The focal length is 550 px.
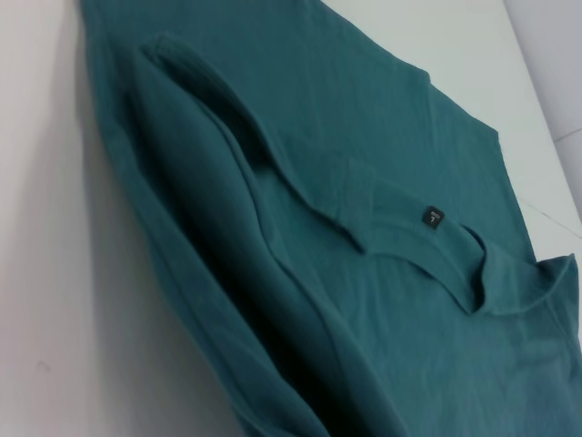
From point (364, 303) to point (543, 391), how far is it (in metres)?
0.239

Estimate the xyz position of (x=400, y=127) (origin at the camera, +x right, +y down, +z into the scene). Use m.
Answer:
(0.100, -0.082, 0.483)

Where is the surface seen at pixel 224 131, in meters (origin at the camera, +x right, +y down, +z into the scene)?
(-0.032, -0.047, 0.288)

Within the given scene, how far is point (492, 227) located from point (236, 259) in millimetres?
368

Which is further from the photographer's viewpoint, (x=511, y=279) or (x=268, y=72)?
(x=511, y=279)

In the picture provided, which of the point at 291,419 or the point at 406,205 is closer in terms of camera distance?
the point at 291,419

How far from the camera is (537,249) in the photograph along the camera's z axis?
63.7cm

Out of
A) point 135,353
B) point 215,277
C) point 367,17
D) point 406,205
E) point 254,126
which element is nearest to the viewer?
point 135,353

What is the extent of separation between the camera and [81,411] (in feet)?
0.645

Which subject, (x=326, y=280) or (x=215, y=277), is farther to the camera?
(x=326, y=280)

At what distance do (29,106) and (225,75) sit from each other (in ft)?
0.419

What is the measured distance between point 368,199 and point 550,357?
0.885 feet

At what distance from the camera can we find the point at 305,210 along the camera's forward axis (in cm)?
33.5

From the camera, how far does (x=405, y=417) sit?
0.326 m

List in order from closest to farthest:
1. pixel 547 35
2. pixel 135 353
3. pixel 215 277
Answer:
pixel 135 353
pixel 215 277
pixel 547 35

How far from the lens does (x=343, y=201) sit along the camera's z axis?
368 mm

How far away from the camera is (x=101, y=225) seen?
230 mm

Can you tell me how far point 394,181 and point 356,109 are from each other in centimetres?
6.4

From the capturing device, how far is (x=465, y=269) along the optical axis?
46.1 centimetres

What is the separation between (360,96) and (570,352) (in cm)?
34.9

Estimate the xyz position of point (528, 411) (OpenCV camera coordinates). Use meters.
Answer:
(0.195, 0.152, 0.448)

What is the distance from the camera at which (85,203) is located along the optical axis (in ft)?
0.748

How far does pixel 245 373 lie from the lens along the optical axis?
243 mm
